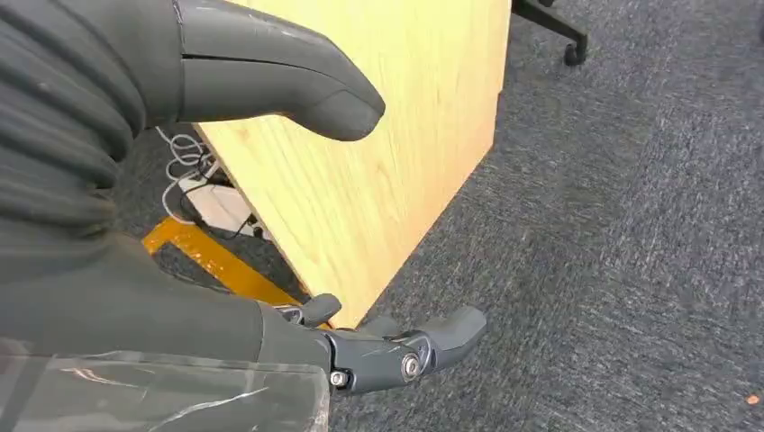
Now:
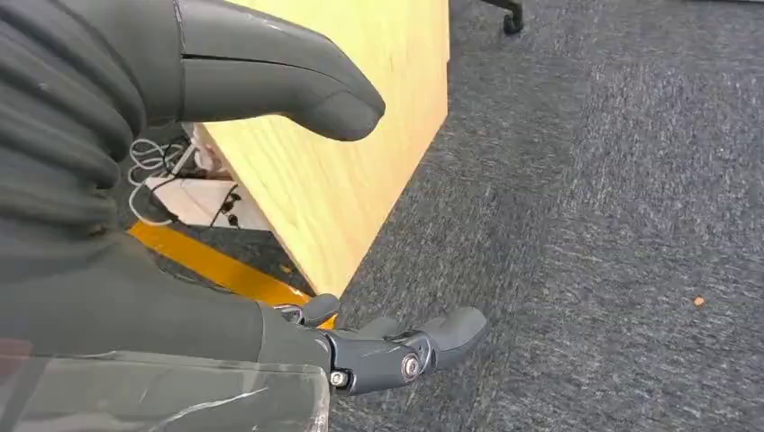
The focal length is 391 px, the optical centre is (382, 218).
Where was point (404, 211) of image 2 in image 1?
[433, 245]
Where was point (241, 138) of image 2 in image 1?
[266, 177]
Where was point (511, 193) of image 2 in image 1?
[550, 241]
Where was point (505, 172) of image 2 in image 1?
[546, 217]
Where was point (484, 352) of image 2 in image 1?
[497, 415]
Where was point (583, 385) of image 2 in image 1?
out of view
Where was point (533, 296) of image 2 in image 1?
[560, 361]
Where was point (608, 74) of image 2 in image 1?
[675, 121]
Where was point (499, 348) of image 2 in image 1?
[515, 413]
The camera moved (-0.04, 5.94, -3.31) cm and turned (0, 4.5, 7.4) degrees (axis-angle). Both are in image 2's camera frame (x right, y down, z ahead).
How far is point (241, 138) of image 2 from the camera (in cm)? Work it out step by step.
Match in image 1: (266, 177)
Lens distortion: small
With the camera's turn undone = (266, 177) rotated by (0, -4.5, -7.4) degrees = (227, 194)
Parallax in y = 194 - 138 = 56 px
Pixels from centre = 194 - 218 = -24 px
Depth = (focal length · move down - pixels from centre · move ahead) / parallax = (391 · 5.94 - (-24) · (-3.31)) / 56 = (2322.54 - 79.44) / 56 = 2243.1 / 56 = 40.1 cm
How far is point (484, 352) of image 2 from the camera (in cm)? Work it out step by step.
Match in image 1: (497, 415)
Lens distortion: small
With the camera's turn undone = (497, 415) rotated by (0, -4.5, -7.4) degrees = (488, 397)
Parallax in y = 397 - 352 = 45 px
Pixels from centre = 397 - 218 = 179 px
Depth = (focal length · move down - pixels from centre · move ahead) / parallax = (391 · 5.94 - 179 · (-3.31)) / 45 = (2322.54 - (-592.49)) / 45 = 2915.03 / 45 = 64.8 cm
